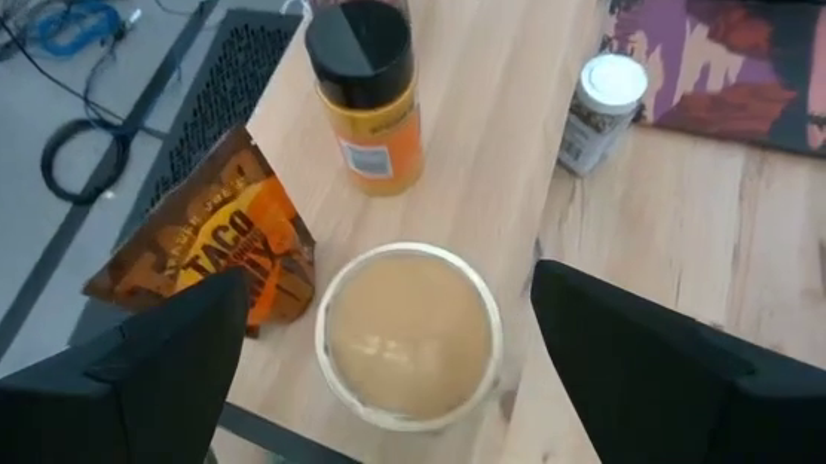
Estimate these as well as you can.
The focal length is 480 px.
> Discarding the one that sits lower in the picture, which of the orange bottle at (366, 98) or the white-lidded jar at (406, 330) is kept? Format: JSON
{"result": "the orange bottle"}
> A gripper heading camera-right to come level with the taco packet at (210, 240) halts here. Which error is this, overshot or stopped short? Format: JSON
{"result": "overshot"}
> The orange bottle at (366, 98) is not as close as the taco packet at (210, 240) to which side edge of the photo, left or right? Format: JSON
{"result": "left"}
